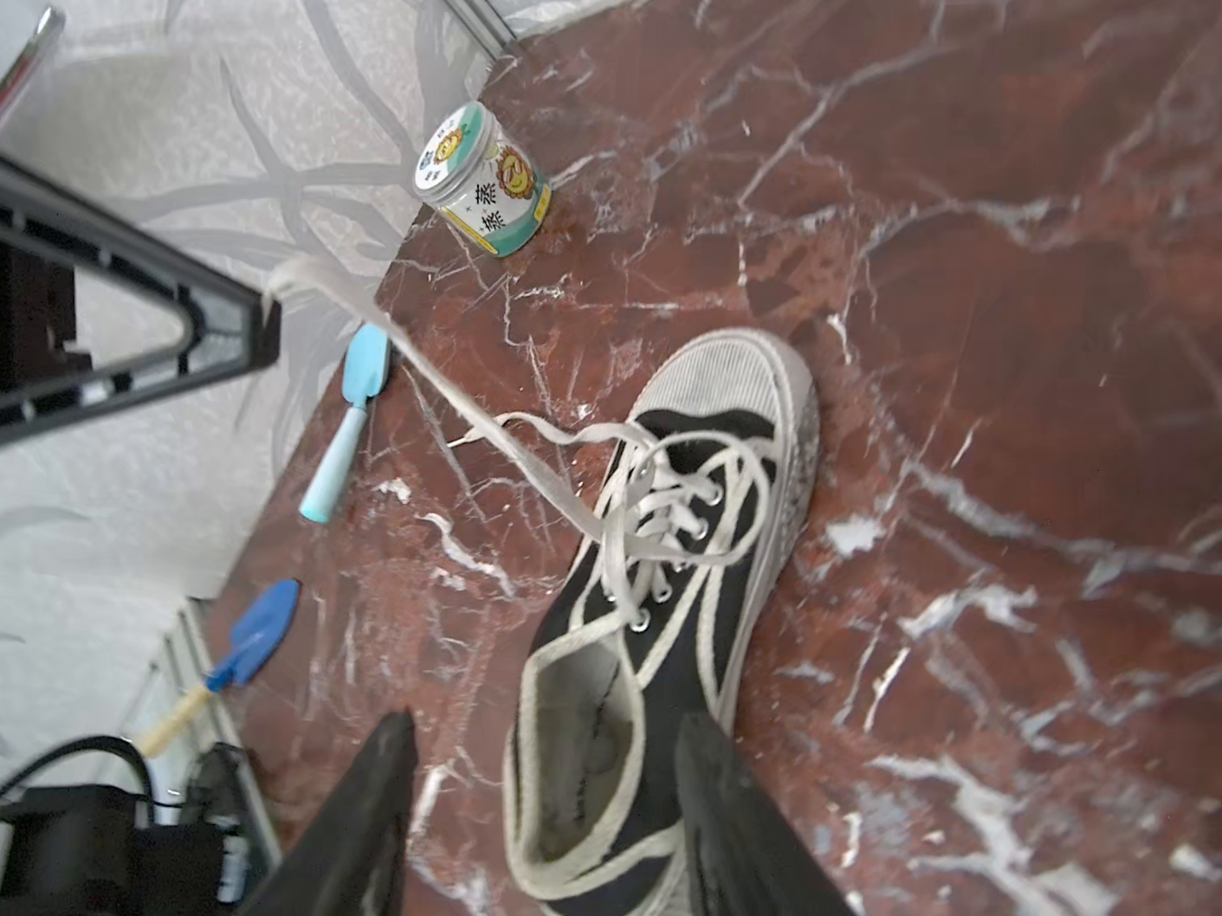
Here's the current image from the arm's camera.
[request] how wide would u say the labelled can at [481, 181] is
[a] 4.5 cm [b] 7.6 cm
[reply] b
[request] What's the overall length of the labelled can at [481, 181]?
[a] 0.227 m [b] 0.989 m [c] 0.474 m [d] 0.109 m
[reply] d
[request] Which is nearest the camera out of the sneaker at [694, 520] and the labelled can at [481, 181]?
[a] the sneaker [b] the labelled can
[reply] a
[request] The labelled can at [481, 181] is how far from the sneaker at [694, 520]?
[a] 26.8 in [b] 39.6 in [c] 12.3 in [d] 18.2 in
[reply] c
